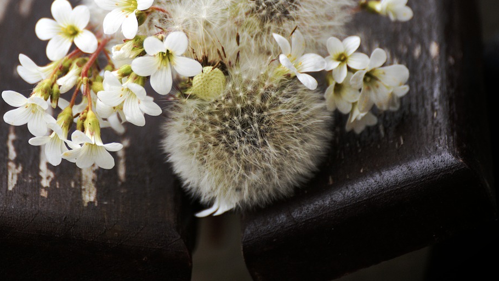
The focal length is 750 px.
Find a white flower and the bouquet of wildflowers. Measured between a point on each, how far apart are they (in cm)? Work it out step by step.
White flower: at (165, 61), depth: about 18.7 cm
Bouquet of wildflowers: at (213, 48), depth: about 20.0 cm
Difference across the image: about 1.3 cm
Depth difference = 20.0 - 18.7 = 1.3 cm
Total distance = sqrt(difference across the image^2 + depth difference^2) = sqrt(1.3^2 + 1.3^2) = 1.8 cm
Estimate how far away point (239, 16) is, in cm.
20.0
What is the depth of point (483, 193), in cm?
19.1
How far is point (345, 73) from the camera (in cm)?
19.4
